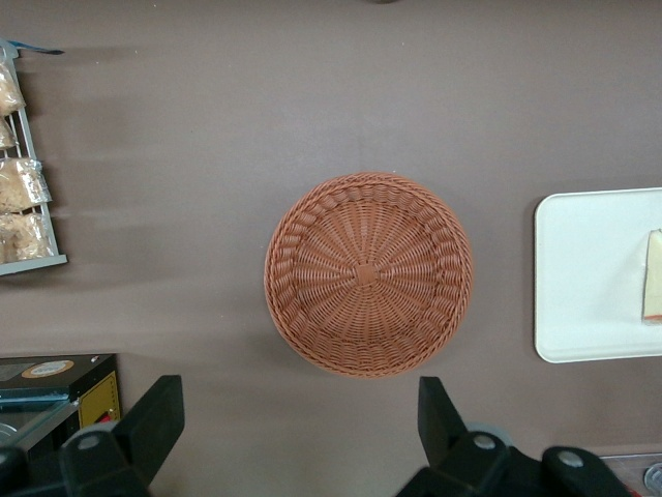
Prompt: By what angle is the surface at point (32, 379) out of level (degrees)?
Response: 90

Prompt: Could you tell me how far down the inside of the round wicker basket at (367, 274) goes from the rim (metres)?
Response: 0.043

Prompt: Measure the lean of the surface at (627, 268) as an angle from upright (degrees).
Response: 90

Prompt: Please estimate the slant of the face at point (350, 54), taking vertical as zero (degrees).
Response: 90

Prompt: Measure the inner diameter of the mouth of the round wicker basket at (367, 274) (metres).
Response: 0.273

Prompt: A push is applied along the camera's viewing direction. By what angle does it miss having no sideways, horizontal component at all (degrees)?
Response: 6

